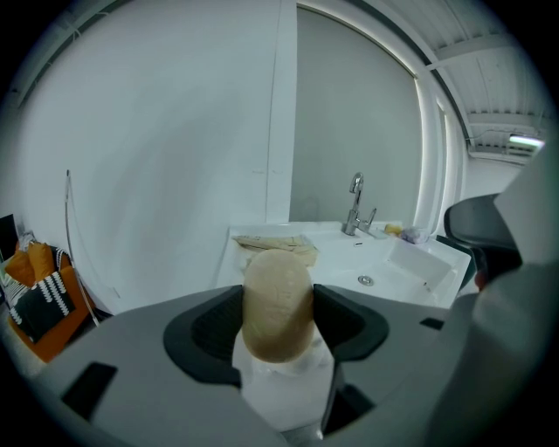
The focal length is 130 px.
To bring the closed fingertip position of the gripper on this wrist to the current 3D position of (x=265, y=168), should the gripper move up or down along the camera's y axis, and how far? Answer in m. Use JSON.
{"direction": "up", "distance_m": 0.246}

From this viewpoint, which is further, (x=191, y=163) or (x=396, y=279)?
(x=396, y=279)

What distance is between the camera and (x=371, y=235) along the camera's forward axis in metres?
0.523

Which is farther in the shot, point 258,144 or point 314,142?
point 314,142

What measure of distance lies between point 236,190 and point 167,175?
0.869 feet

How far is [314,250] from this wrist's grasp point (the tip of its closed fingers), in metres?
0.310

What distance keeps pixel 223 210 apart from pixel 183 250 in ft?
0.781

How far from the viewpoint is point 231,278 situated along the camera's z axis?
0.829 feet

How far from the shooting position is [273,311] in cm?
7.5

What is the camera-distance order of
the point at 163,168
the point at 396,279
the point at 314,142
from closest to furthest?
the point at 163,168, the point at 396,279, the point at 314,142

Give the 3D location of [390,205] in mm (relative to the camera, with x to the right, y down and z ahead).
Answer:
(953, -140, 915)

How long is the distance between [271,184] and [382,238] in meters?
0.556

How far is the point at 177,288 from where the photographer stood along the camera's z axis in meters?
0.493

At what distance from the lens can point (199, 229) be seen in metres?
0.454

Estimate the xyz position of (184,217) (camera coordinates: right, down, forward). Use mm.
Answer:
(-349, -16, 429)

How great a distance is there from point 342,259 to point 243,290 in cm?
49.6

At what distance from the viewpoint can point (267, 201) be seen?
48.6 cm

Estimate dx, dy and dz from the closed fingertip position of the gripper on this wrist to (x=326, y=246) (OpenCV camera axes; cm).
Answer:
(16.8, 3.8, 35.7)

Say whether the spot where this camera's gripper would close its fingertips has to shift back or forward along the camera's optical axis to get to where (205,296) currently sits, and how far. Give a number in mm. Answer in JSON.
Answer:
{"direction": "back", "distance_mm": 46}

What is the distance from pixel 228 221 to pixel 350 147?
32.00 inches

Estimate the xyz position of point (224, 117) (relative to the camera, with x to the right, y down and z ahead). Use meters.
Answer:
(-0.187, -0.365, 0.367)

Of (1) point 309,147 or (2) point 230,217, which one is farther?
(1) point 309,147

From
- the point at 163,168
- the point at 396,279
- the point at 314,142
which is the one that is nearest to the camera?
the point at 163,168

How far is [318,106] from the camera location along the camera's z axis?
0.577m

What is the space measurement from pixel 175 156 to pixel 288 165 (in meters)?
0.411

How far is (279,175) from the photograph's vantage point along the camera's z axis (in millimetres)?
469

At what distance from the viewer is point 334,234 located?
20.85 inches
